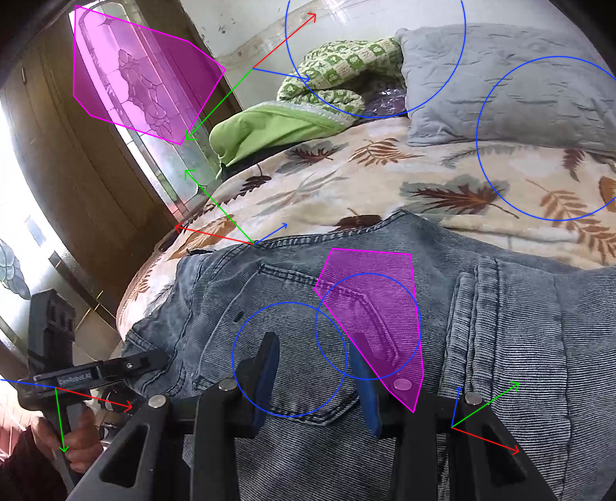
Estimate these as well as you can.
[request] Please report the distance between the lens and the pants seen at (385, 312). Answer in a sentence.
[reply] The range from the camera to the pants seen at (385, 312) is 151 millimetres.
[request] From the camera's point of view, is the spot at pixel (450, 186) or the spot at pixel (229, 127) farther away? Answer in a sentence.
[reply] In terms of distance to the camera, between the spot at pixel (229, 127) and the spot at pixel (450, 186) the larger belongs to the spot at pixel (229, 127).
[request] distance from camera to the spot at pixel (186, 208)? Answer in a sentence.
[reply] The distance between the lens and the spot at pixel (186, 208) is 938 millimetres.
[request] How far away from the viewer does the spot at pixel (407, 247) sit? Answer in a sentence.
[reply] The distance between the lens and the spot at pixel (407, 247) is 184 millimetres.
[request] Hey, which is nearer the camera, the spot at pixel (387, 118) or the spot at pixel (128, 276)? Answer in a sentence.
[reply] From the camera's viewpoint, the closer of the spot at pixel (387, 118) and the spot at pixel (128, 276) is the spot at pixel (387, 118).
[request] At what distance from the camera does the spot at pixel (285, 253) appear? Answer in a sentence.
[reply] As far as I can tell, the spot at pixel (285, 253) is 223 millimetres from the camera.
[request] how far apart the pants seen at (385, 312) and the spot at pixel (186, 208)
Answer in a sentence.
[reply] Between the pants seen at (385, 312) and the spot at pixel (186, 208), the distance is 1001 millimetres.
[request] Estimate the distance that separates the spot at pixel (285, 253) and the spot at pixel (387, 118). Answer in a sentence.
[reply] The straight-line distance between the spot at pixel (285, 253) and the spot at pixel (387, 118) is 536 millimetres.
